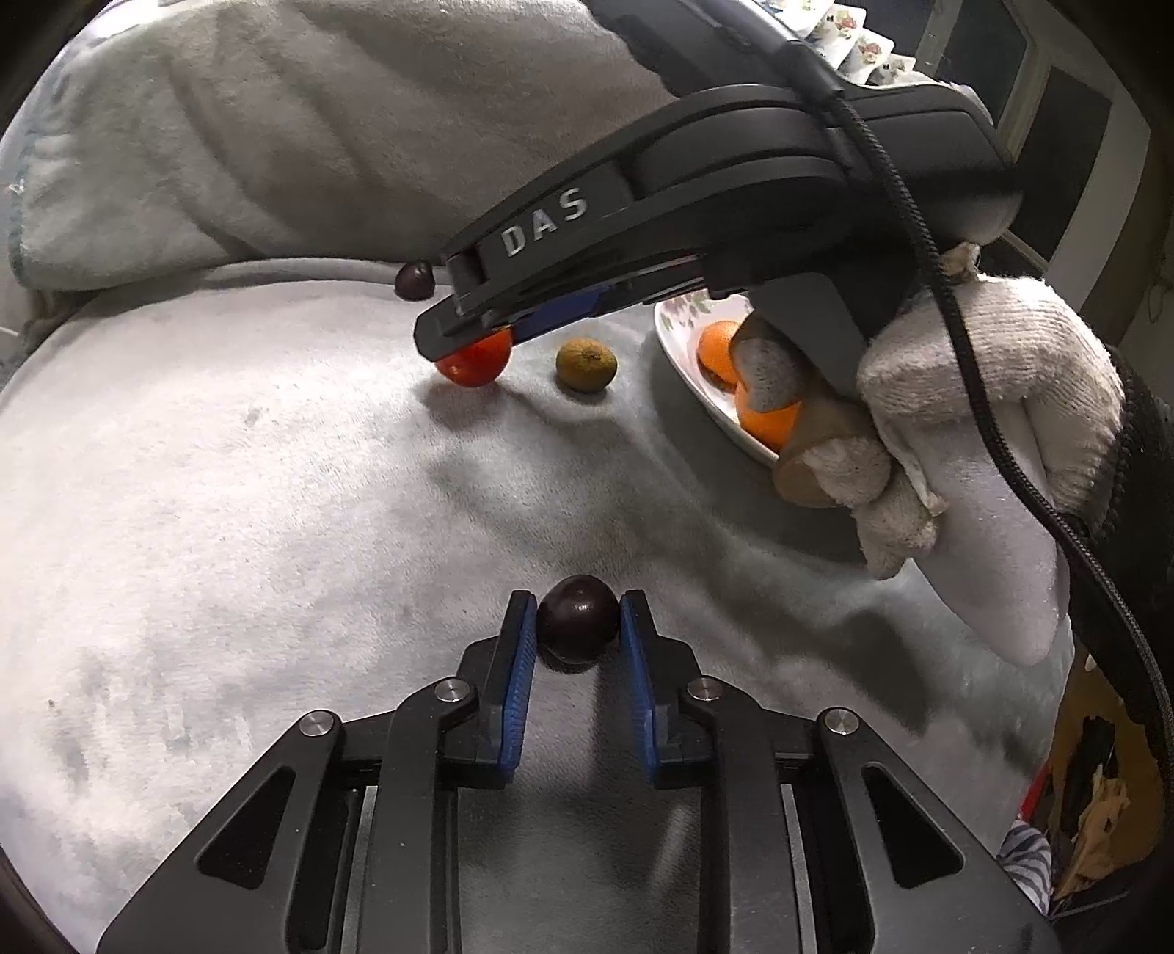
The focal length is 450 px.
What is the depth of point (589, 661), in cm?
12.1
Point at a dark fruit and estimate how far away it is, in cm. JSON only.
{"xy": [577, 624], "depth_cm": 11.6}
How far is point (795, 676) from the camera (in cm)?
13.9
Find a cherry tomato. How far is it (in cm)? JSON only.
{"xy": [475, 365], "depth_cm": 16.6}
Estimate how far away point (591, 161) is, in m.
0.063
